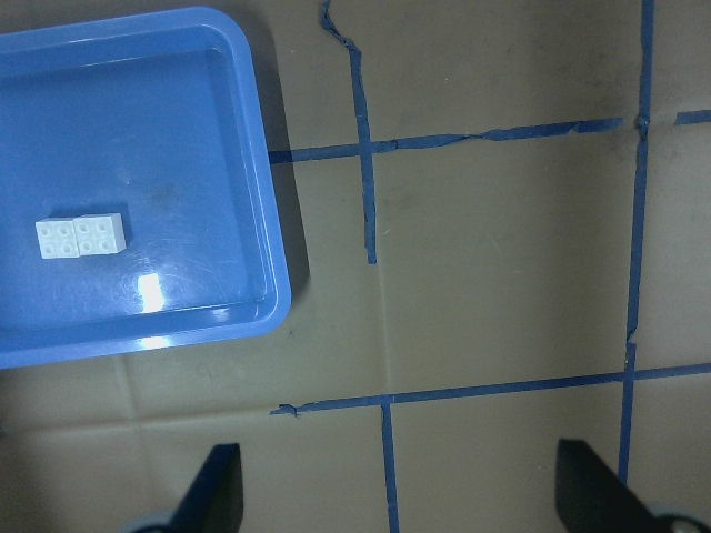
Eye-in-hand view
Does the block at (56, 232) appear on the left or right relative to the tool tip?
Left
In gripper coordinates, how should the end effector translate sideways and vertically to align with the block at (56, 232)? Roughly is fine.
Left: 27 cm and up: 6 cm
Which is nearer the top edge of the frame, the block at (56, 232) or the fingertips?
The block at (56, 232)
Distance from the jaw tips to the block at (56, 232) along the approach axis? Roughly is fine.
Around 28 cm
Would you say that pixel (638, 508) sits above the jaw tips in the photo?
No
